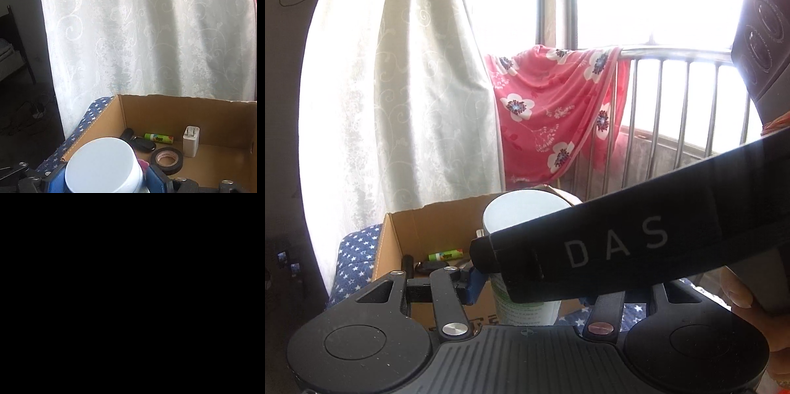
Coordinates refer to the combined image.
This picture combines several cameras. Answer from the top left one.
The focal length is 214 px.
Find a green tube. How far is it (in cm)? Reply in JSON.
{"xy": [158, 137], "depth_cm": 45.3}
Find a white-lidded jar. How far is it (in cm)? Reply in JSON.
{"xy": [106, 174], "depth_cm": 10.9}
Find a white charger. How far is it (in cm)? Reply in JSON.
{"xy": [190, 137], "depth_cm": 38.3}
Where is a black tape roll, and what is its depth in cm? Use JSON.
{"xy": [167, 159], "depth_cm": 40.5}
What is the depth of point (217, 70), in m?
1.026
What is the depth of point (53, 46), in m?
0.452
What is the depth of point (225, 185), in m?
0.079
